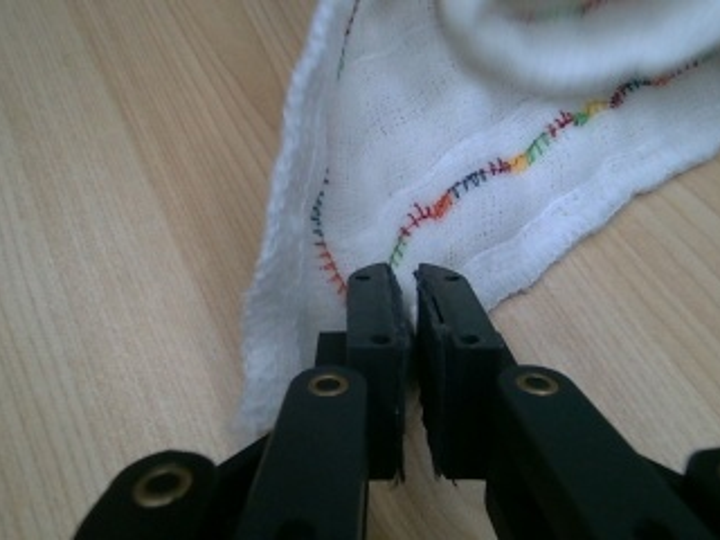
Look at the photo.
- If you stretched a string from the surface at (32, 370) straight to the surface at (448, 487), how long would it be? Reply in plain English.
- Straight-line distance, the surface at (32, 370) to the surface at (448, 487): 9.3 centimeters.
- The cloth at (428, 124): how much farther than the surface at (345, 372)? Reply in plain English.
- Relative to the surface at (345, 372), the cloth at (428, 124) is further back by 6.5 centimeters.
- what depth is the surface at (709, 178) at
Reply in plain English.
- The surface at (709, 178) sits 13.9 centimeters from the camera.
